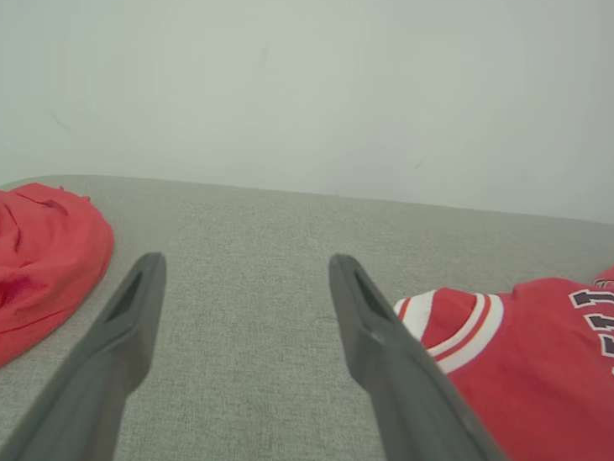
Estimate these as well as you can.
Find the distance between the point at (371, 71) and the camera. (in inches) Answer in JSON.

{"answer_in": 24.9}

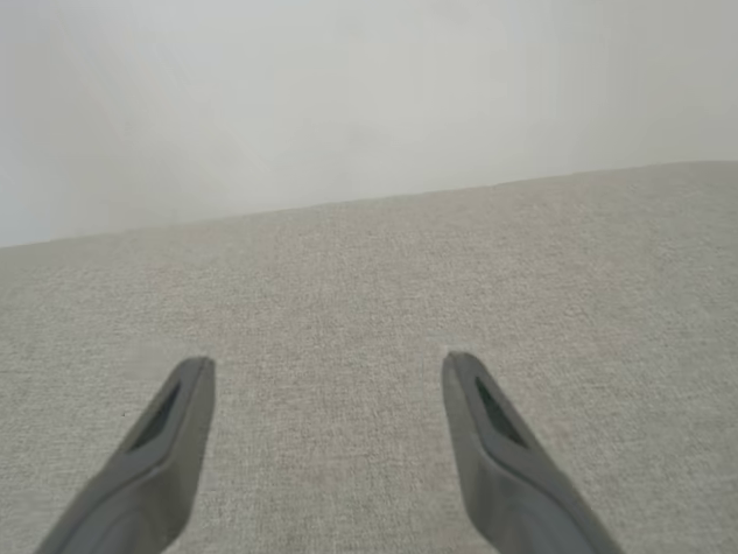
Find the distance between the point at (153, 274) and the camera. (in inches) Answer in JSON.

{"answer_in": 13.1}

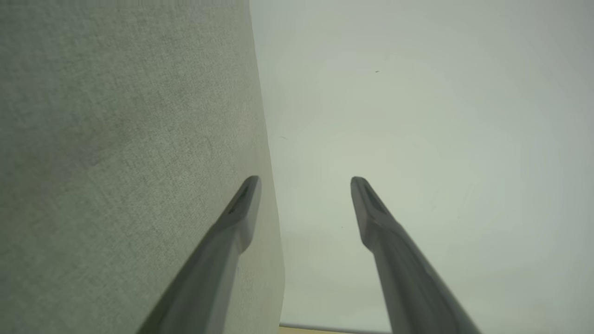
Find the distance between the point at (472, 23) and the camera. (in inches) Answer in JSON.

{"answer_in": 18.9}

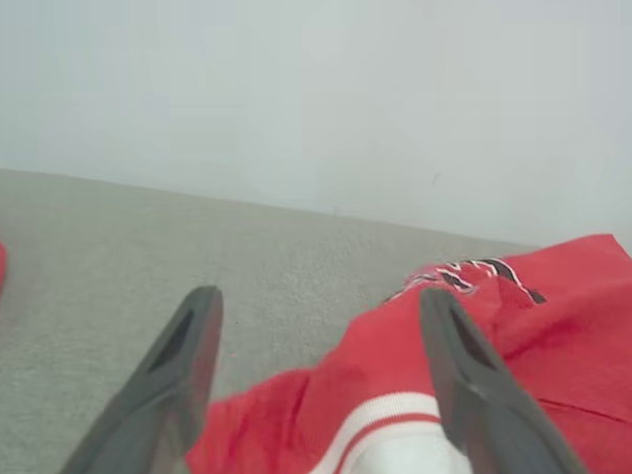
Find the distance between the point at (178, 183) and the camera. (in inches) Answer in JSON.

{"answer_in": 25.2}

